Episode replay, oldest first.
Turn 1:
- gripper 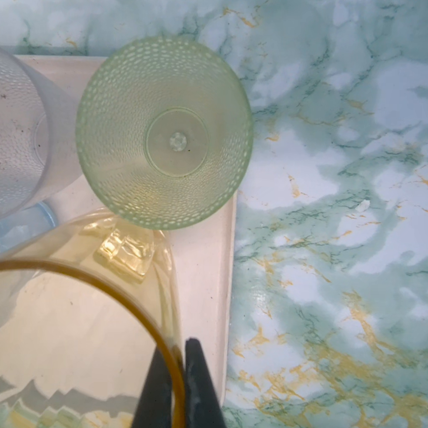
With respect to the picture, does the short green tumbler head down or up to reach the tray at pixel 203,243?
down
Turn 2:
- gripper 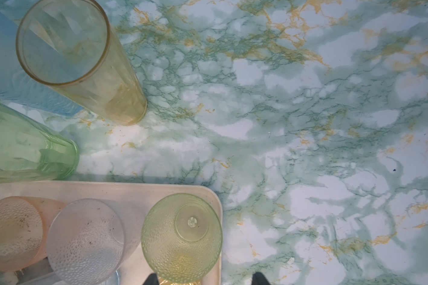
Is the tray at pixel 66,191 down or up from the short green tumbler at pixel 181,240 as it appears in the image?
up
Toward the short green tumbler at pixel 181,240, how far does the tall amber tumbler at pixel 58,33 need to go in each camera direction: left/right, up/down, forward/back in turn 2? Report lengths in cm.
right by 12.1, down by 18.6 and back by 0.7
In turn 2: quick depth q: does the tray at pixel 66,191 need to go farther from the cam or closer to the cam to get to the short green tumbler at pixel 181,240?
closer
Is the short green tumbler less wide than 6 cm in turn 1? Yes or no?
no
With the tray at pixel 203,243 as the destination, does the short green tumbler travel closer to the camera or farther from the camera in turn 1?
farther
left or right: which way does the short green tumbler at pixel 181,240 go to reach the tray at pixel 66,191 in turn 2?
left
